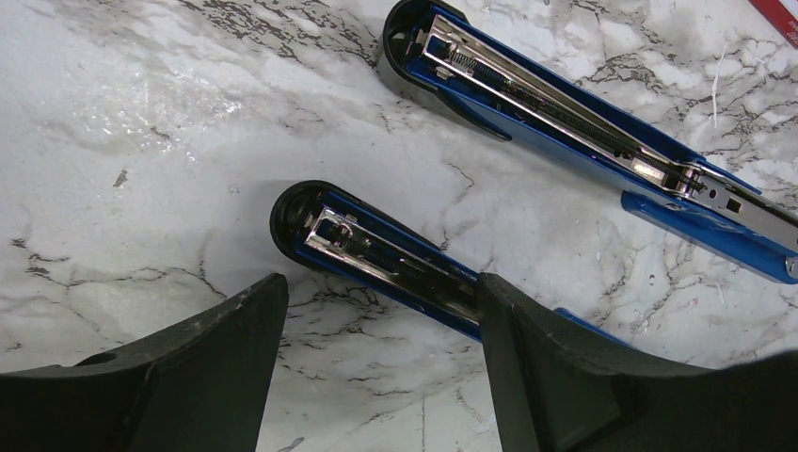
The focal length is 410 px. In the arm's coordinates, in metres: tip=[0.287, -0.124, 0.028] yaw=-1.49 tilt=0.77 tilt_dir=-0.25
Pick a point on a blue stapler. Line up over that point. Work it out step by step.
Blue stapler: at (444, 65)
Spot straight below the gripper: (382, 282)
Error right in the image ≈ 0.017 m
Error up in the image ≈ 0.074 m
Image right, in the arm's axes = (cos(yaw), sin(yaw)) = (cos(-1.49), sin(-1.49)) = (0.081, -0.997)
Image up, in the arm's axes = (-sin(yaw), cos(yaw)) = (0.997, 0.081)
Move = error right * image right + error up * image up = 0.017 * (0.081, -0.997) + 0.074 * (0.997, 0.081) = (0.075, -0.011) m
New position = tip + move = (0.287, -0.124) + (0.075, -0.011) = (0.362, -0.135) m
Length of the move = sqrt(0.075^2 + (-0.011)^2) = 0.076 m
Lined up before moving (within 0.02 m)? 0.076 >= 0.02, so no
